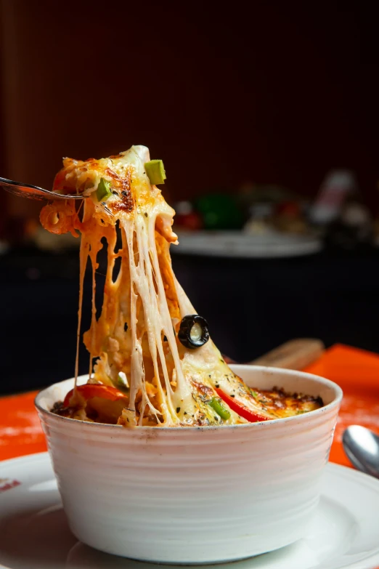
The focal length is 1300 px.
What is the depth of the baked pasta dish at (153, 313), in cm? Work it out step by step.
Opposite edges: (62, 405), (320, 405)
Actual span ~ 11.8 cm
Span in the image = 320 - 62 = 258 px
Distance = focal length * actual span / span in the image = 1300 * 11.8 / 258 = 59.5 cm
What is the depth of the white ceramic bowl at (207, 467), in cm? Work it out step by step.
Opposite edges: (42, 427), (342, 398)
Actual span ~ 13.1 cm
Span in the image = sqrt((342 - 42)**2 + (427 - 398)**2) = 301 px
Distance = focal length * actual span / span in the image = 1300 * 13.1 / 301 = 56.6 cm
